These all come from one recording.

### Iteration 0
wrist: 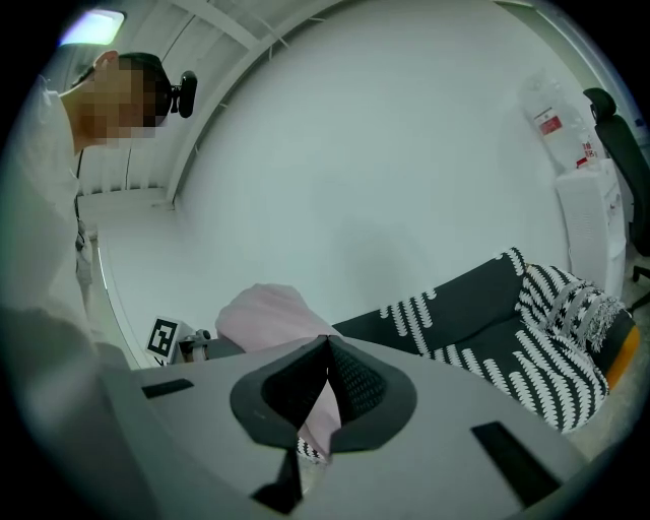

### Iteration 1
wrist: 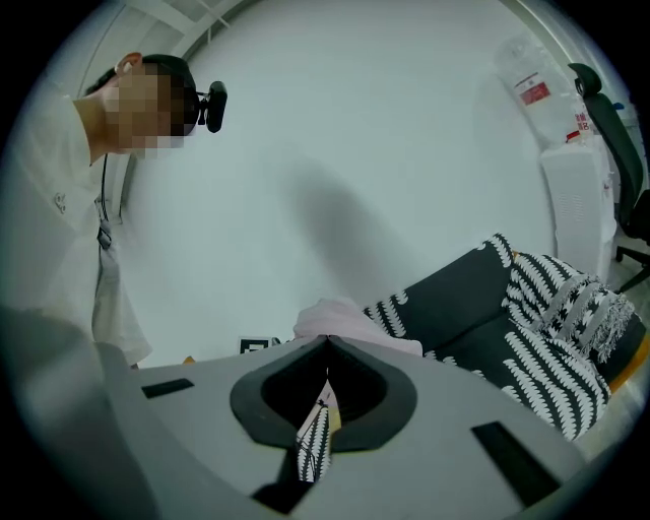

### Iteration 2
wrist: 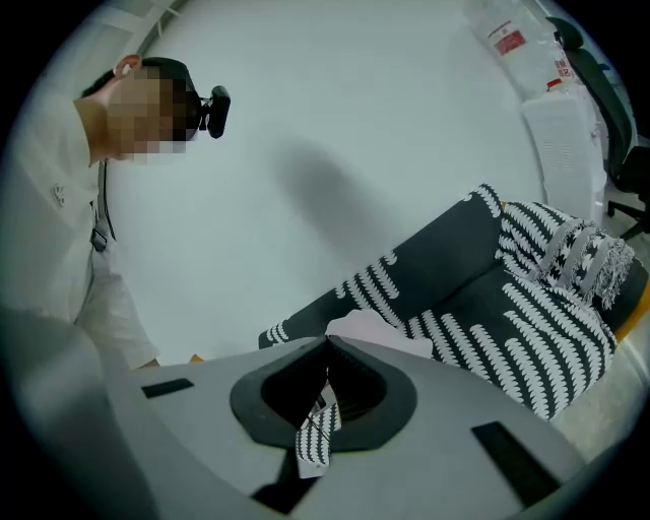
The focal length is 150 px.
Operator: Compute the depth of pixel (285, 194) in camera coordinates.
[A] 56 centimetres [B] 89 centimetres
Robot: [A] 56 centimetres
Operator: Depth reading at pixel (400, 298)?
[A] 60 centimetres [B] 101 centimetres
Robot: [A] 60 centimetres
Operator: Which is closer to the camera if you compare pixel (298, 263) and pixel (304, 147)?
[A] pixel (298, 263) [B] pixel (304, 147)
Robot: [B] pixel (304, 147)
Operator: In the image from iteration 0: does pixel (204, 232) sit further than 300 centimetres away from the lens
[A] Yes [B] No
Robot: [B] No
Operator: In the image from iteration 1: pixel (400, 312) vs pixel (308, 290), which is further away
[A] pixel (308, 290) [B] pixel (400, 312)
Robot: [A] pixel (308, 290)
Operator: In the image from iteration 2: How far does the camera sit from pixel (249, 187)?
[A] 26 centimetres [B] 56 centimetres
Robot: [B] 56 centimetres
